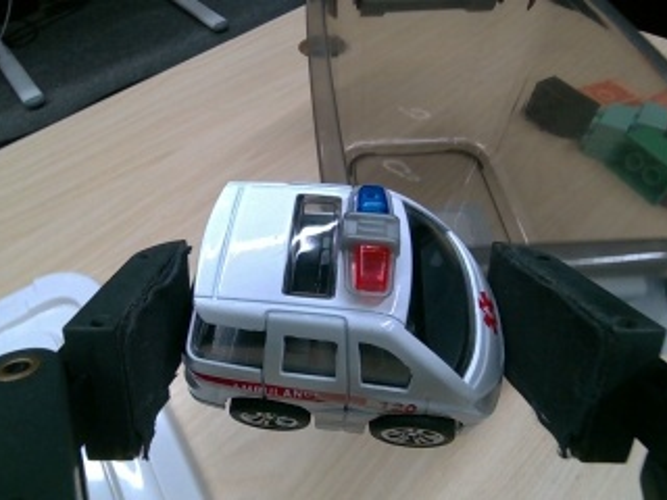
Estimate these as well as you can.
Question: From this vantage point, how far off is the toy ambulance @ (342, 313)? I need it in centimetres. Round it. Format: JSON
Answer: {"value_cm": 8}

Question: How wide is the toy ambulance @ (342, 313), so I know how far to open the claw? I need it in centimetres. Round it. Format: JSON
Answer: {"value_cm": 6}

